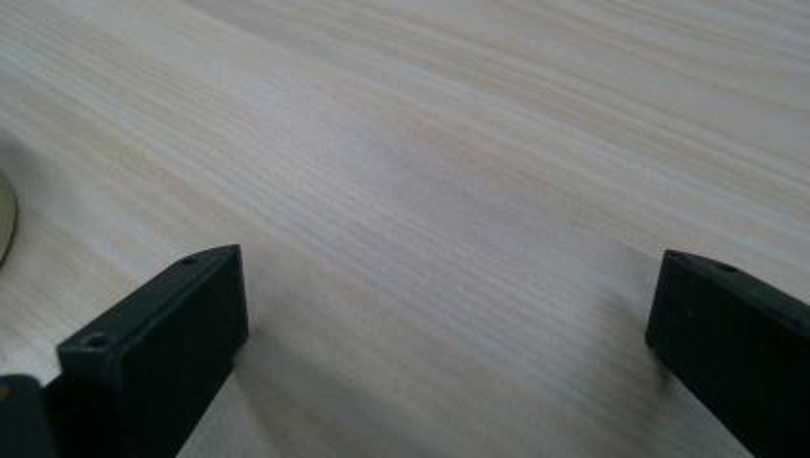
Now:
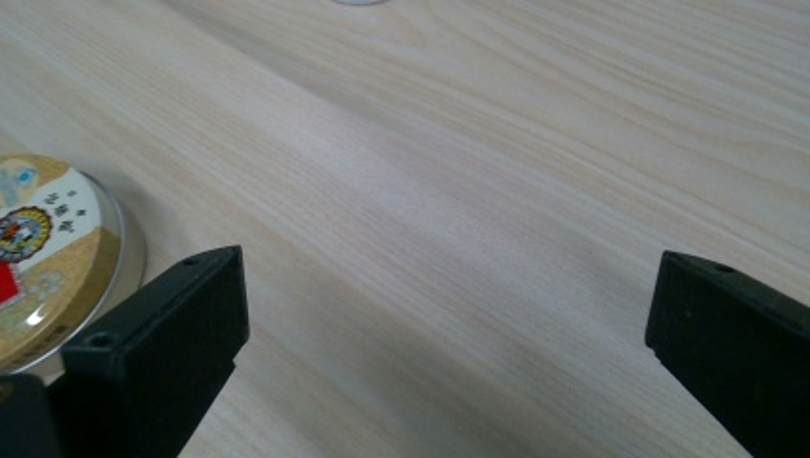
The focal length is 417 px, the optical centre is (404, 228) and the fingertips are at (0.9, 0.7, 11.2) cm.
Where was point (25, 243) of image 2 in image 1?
out of view
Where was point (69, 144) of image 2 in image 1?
out of view
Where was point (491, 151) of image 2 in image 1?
[467, 88]
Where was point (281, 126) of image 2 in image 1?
[210, 69]
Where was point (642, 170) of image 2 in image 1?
[649, 103]
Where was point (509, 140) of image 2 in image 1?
[487, 76]
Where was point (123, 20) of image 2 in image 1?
out of view
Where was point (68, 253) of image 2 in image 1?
out of view
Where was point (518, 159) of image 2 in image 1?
[500, 95]
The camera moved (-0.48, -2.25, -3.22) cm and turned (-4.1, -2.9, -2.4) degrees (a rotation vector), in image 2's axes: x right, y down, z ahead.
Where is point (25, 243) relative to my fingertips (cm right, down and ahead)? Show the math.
Same point in image 1: out of view, so can't triangulate
Estimated depth ≈ 12.0 cm
Right of the camera = (x − centre x) × depth ÷ focal length = (25 − 404) × 12.0 ÷ 417 = -10.9 cm
Down from the camera = (y − centre y) × depth ÷ focal length = (243 − 228) × 12.0 ÷ 417 = 0.4 cm
Offset = (right, down, depth) − fingertips = (-10.9, 0.4, 12.0) − (0.9, 0.7, 11.2) = (-11.8, -0.3, 0.8) cm
Between the fingers? no
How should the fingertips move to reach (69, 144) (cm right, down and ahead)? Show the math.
Same point in image 1: out of view, so can't triangulate
Estimated depth ≈ 16.2 cm
Right of the camera ≈ -13.2 cm
Down from the camera ≈ -3.3 cm
Offset = (right, down, depth) − fingertips = (-13.2, -3.3, 16.2) − (0.9, 0.7, 11.2) = (-14.1, -4.0, 5.0) cm
Between the fingers? no
